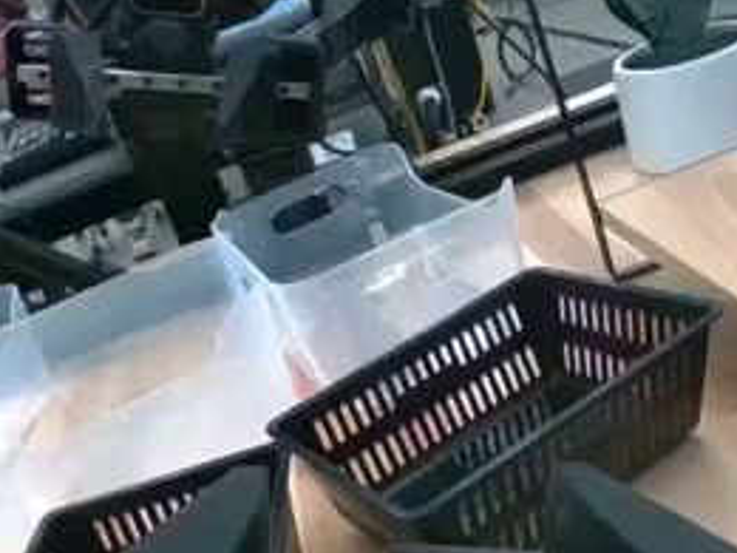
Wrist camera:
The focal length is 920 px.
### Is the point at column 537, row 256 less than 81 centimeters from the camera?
Yes

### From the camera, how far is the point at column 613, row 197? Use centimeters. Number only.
51.8

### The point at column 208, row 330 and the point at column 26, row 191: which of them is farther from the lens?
point at column 26, row 191

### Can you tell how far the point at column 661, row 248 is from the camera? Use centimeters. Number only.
44.4

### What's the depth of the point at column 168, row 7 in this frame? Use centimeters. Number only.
54.9

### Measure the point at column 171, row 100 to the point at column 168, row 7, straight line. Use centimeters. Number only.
5.4

